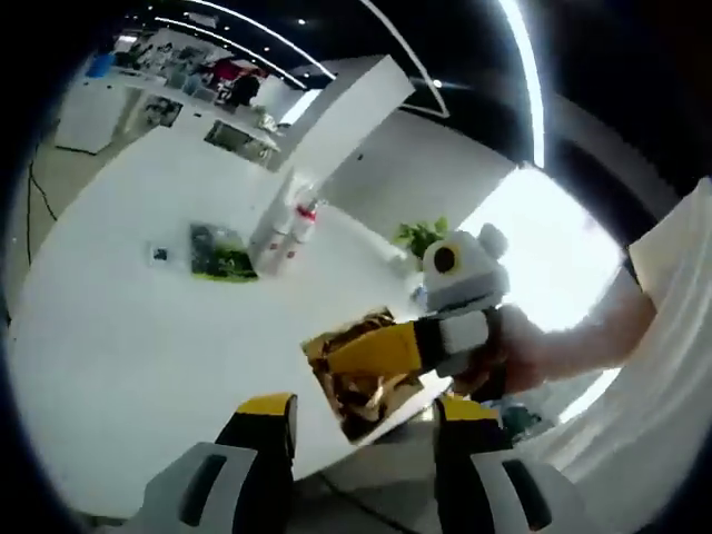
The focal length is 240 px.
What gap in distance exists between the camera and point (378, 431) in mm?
306

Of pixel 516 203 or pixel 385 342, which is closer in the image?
pixel 385 342

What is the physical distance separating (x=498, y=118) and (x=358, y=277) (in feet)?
9.705

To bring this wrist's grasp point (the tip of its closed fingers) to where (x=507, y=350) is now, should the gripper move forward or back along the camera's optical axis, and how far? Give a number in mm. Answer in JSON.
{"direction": "forward", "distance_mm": 49}

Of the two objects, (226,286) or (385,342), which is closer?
(385,342)

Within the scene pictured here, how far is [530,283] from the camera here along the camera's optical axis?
2.004m

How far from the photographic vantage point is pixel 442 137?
8.607 ft

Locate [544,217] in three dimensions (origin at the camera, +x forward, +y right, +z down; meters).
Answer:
(1.950, 1.946, -0.802)

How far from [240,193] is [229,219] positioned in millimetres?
201

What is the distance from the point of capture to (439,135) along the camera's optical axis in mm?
2639

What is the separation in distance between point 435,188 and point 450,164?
41.4cm

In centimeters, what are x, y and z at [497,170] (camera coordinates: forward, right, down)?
(224.0, 156.8, -143.7)

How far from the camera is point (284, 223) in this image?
0.375m

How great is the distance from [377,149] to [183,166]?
3.282m

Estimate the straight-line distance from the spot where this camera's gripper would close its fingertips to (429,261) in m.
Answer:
0.130

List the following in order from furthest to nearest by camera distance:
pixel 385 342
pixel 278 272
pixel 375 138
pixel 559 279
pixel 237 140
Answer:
pixel 375 138, pixel 237 140, pixel 559 279, pixel 278 272, pixel 385 342

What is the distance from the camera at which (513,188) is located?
2146 mm

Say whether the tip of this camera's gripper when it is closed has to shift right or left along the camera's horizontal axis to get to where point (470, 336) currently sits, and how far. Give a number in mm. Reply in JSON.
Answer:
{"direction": "right", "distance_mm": 64}

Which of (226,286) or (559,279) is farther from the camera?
(559,279)

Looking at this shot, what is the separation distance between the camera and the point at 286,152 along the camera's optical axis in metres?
2.303

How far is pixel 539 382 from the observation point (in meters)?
0.165

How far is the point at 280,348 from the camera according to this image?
0.306m

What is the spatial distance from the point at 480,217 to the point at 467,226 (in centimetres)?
18.3

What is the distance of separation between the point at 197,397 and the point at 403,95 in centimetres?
337.8

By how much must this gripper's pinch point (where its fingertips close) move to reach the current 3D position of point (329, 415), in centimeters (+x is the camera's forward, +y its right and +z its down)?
(15.2, -4.6, 11.3)

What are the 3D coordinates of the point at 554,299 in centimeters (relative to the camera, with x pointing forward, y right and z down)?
(184.2, 191.2, 9.3)

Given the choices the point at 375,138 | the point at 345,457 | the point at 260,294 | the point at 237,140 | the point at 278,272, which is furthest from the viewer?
the point at 375,138
